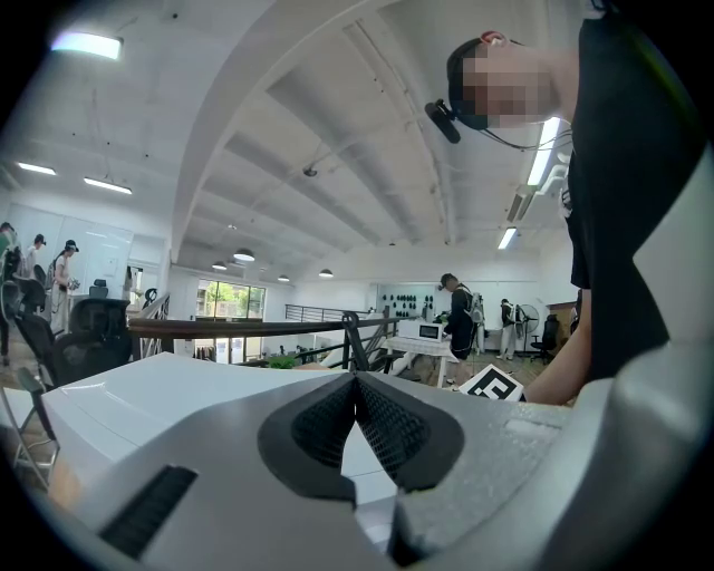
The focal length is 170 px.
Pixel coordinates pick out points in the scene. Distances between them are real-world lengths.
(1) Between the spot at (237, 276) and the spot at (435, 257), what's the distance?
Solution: 726 centimetres
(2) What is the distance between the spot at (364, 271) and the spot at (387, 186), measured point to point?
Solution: 327 centimetres
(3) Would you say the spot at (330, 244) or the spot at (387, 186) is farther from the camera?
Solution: the spot at (330, 244)
